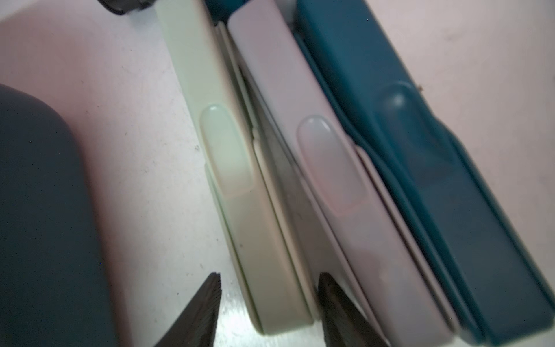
Query: tool tip to the cream-green pliers located at column 228, row 150, in tool frame
[a] left: 17 millimeters / up: 61 millimeters / forward: 9 millimeters [b] left: 17 millimeters / down: 61 millimeters / forward: 9 millimeters
Result: [a] left: 17 millimeters / up: 61 millimeters / forward: 9 millimeters
